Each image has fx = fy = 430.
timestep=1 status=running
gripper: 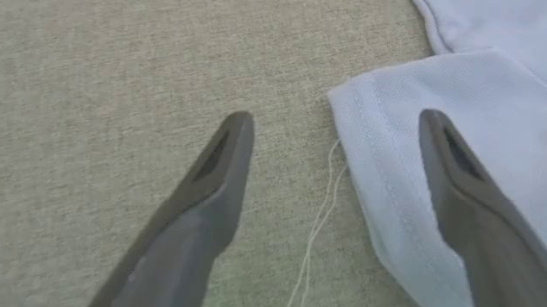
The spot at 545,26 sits 150 millimetres from the camera.
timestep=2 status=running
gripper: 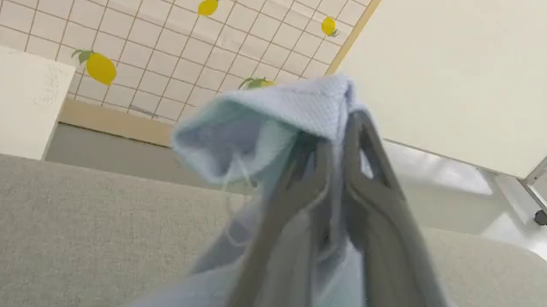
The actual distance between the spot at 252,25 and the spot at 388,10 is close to 411 millimetres.
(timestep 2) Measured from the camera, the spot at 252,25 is 795 millimetres away.
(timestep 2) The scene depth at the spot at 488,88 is 1257 millimetres.
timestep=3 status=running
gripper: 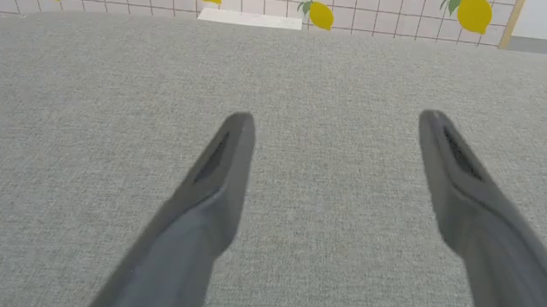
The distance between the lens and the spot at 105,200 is 232 millimetres.
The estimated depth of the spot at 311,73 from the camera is 327 millimetres.
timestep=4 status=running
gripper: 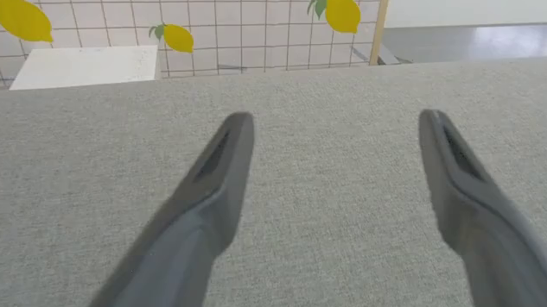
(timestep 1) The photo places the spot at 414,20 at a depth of 162 millimetres.
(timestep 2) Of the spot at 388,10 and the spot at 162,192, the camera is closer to the spot at 162,192.
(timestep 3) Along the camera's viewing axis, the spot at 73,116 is 283 millimetres out.
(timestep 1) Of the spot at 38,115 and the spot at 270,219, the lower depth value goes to the spot at 270,219.
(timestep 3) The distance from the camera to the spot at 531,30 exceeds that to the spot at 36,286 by 817 millimetres.
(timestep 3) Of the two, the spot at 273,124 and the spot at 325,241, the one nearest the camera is the spot at 325,241.
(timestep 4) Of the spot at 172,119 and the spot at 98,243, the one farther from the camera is the spot at 172,119.
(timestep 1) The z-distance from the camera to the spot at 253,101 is 157 millimetres.
